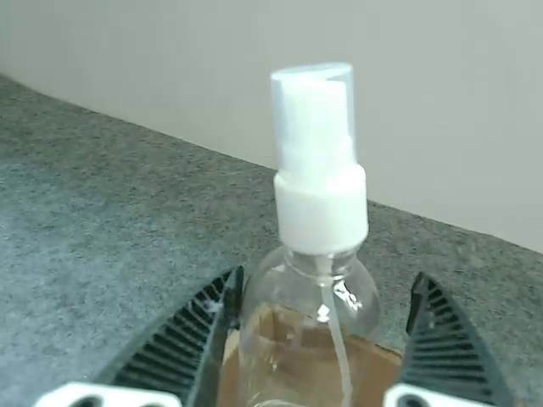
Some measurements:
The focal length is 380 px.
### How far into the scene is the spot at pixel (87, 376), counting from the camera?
17.8 cm.

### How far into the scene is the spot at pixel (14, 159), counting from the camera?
33.3 cm.

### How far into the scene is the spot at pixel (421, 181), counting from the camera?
28.3 cm.

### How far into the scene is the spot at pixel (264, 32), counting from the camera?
28.8 cm.

